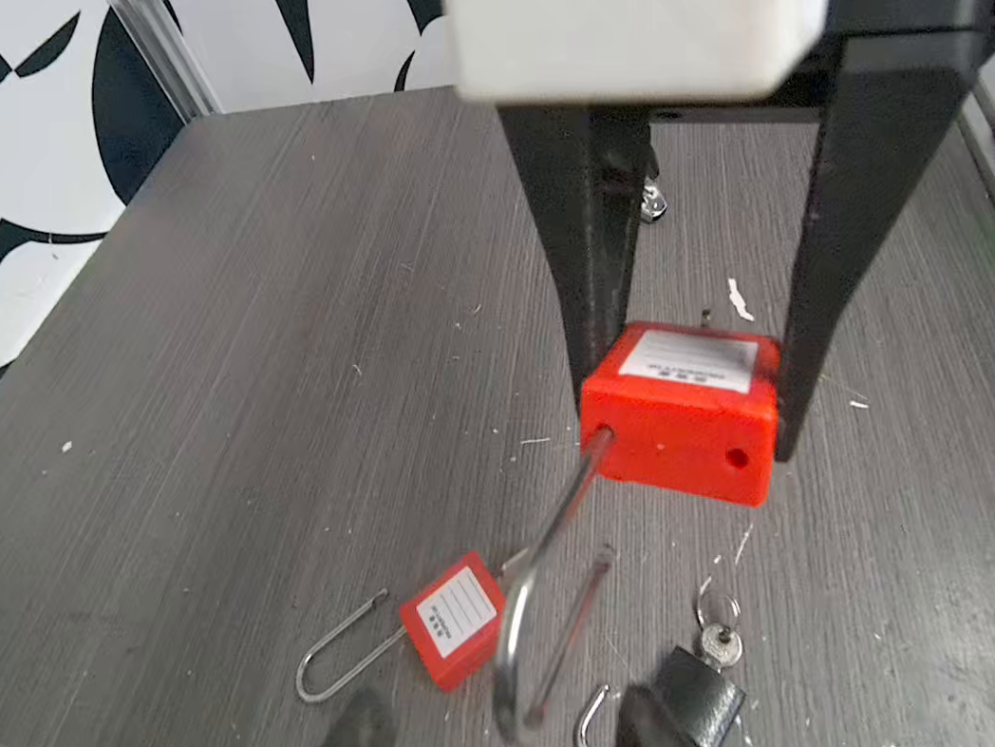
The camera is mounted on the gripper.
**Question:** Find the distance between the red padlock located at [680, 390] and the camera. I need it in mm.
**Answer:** 131 millimeters

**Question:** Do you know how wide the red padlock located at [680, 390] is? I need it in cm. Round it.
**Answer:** 4 centimeters

